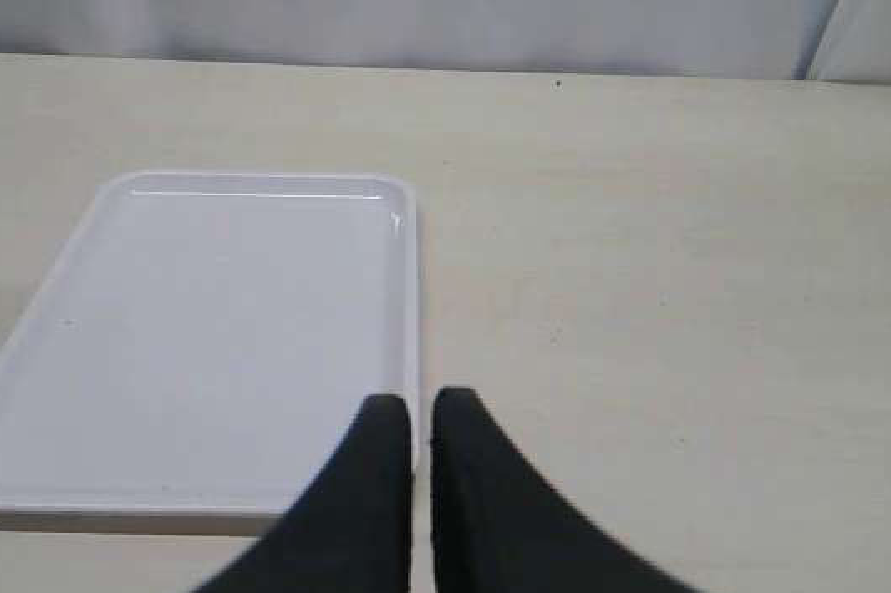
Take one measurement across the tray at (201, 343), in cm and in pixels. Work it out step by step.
Actual size ≈ 19.9 cm
Opposite edges: (9, 342), (417, 347)
Apparent size = √((417 − 9)² + (347 − 342)²) = 408 px
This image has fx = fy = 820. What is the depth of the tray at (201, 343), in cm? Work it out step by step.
Depth = focal length × actual size / apparent size = 820 × 19.9 / 408 = 40.0 cm
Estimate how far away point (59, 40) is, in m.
0.744
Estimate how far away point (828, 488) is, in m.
0.357
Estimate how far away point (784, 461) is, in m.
0.369
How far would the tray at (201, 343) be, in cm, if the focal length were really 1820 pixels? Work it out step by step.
Depth = focal length × actual size / apparent size = 1820 × 19.9 / 408 = 88.8 cm
